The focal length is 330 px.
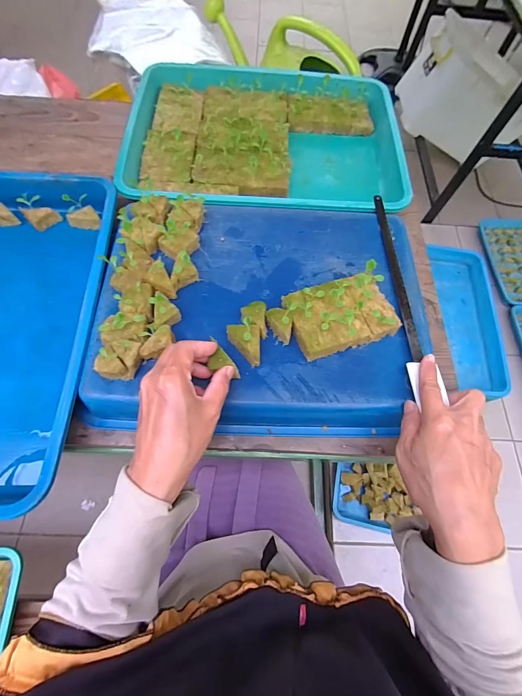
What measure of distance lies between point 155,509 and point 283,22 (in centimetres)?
99.5

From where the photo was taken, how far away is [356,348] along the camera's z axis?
0.362 metres

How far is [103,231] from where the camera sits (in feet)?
1.321

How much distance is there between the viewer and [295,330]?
1.171ft

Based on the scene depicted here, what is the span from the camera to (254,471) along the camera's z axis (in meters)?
0.587

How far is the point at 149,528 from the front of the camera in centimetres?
24.3

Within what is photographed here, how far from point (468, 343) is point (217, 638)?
83.1cm

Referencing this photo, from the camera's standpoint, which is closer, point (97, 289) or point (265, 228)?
point (97, 289)

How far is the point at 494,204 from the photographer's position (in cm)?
158.1

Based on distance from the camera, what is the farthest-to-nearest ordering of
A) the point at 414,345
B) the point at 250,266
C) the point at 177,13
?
the point at 177,13 > the point at 250,266 > the point at 414,345

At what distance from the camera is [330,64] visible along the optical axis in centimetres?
80.9

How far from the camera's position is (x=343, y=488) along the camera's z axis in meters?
0.945

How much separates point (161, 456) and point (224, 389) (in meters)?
0.078

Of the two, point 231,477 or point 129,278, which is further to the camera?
point 231,477

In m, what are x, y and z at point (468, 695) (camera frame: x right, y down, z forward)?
(0.155, 0.260, 0.244)

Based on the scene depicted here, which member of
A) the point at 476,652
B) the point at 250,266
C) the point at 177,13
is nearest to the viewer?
the point at 476,652

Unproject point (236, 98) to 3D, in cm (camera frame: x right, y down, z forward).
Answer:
(-4.1, -42.0, 54.9)

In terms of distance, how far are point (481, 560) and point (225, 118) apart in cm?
63.6

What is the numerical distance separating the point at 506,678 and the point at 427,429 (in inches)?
6.97

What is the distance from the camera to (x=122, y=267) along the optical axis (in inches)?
14.26

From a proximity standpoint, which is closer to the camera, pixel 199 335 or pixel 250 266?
pixel 199 335

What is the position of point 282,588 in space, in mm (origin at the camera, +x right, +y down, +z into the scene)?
(24, 267, 363)

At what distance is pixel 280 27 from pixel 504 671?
3.604ft
